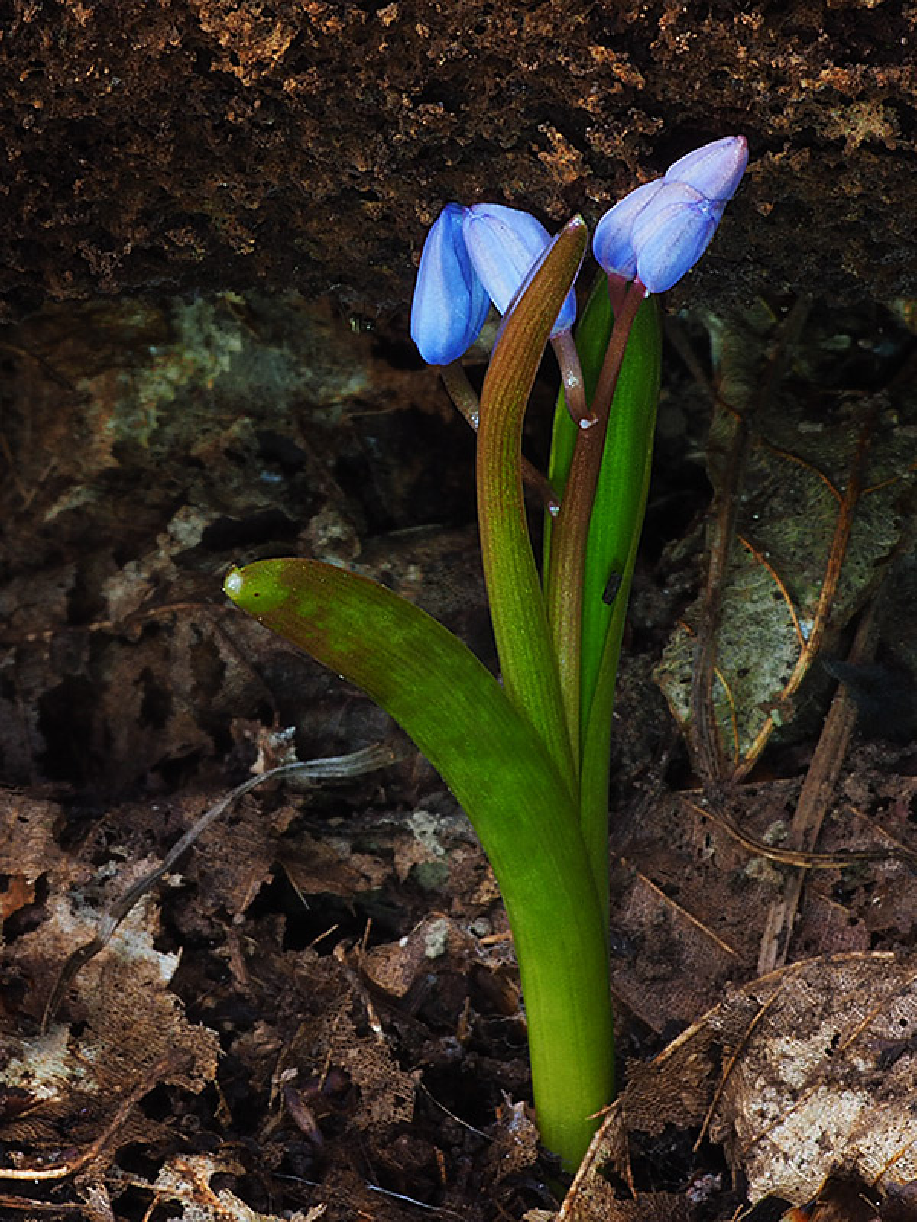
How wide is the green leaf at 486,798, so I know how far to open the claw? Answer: 0.01 metres
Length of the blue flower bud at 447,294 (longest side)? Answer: 0.02 metres
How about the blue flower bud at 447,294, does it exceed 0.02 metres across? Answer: no
